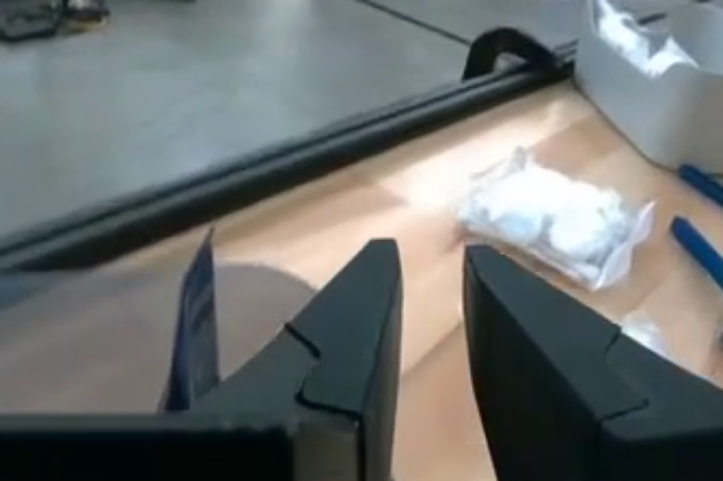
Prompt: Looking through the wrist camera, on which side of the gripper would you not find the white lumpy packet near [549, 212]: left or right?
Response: left

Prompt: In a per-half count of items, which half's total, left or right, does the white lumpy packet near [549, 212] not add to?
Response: left

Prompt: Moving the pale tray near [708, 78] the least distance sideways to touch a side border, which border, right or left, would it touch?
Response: right

